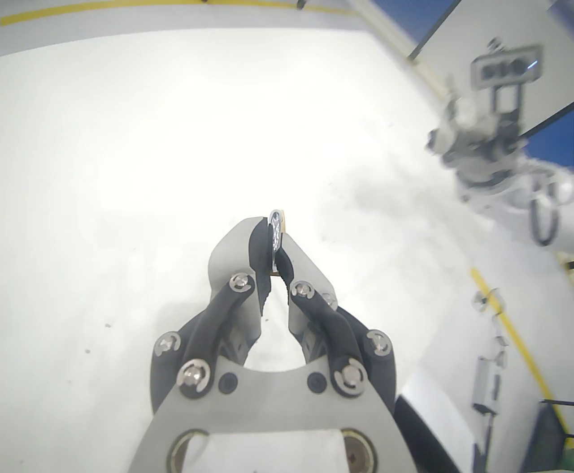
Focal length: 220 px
I'm trying to tell which is farther from the camera, the point at (x=429, y=314) or the lock at (x=276, y=230). Format: JSON

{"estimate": "point at (x=429, y=314)"}

Distance from the lock at (x=276, y=230) to the point at (x=260, y=64), in centimeters? Format: JSON

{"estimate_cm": 33.1}

Give the depth of the point at (x=359, y=73) relative to the camera. Answer in centimeters. Format: JSON

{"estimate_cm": 40.9}

camera to the point at (x=462, y=406) distance pls
Answer in centimeters. Format: JSON

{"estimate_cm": 105.6}

From this vantage point, how far off is the point at (x=260, y=64), in centimeters? Format: JSON

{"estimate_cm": 32.3}

How far apart, point to point, are the point at (x=291, y=21) and the point at (x=359, y=73), in centimeters? Format: JSON

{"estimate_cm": 184.8}

